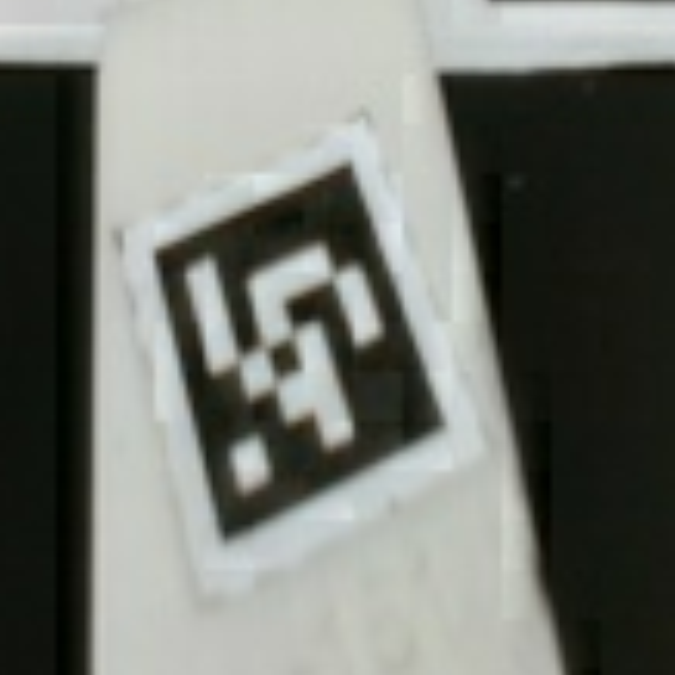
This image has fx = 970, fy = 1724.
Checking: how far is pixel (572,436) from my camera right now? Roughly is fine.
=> Close to 14 cm.
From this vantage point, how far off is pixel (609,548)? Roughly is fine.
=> Pixel (609,548) sits about 13 cm away.
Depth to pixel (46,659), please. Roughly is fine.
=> Roughly 12 cm from the viewpoint.
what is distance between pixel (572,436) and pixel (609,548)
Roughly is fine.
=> Around 1 cm.
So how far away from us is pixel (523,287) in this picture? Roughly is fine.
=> Maybe 15 cm.
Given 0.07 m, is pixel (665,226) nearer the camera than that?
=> No.
